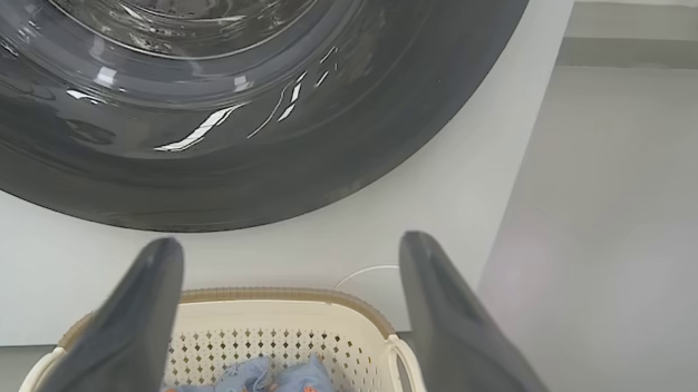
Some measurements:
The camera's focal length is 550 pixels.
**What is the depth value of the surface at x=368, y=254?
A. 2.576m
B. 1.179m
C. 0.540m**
C

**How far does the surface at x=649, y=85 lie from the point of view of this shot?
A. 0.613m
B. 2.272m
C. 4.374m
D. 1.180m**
D

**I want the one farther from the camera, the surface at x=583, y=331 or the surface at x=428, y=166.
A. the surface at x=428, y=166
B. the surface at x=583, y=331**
B

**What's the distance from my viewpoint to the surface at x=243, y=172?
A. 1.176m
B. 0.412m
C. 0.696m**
B

